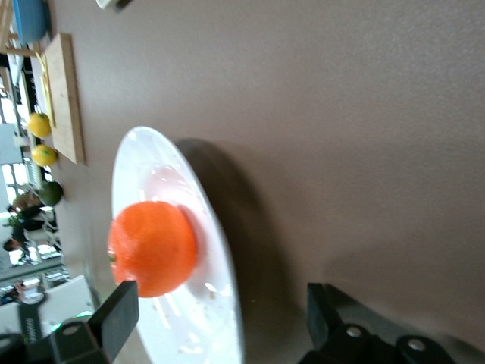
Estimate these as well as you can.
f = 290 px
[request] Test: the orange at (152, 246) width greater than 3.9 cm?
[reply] Yes.
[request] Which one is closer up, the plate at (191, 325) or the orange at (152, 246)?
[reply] orange
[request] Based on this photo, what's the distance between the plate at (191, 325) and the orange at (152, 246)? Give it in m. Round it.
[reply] 0.10
